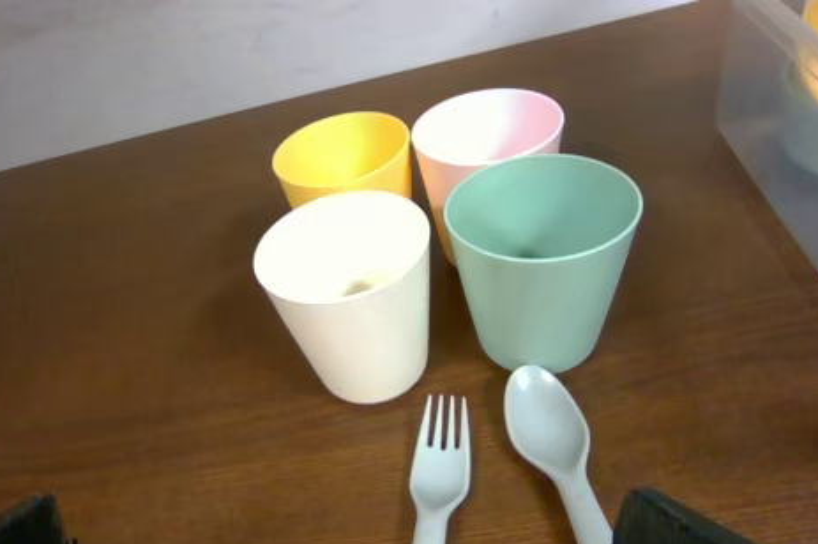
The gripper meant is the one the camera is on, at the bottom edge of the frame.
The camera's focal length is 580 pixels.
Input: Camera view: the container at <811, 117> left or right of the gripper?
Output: right
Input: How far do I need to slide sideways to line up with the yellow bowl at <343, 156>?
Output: left 0.4 cm
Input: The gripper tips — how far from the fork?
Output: 16.7 cm
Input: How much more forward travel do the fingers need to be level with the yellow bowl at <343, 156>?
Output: 28.5 cm
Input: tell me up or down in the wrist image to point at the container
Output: up
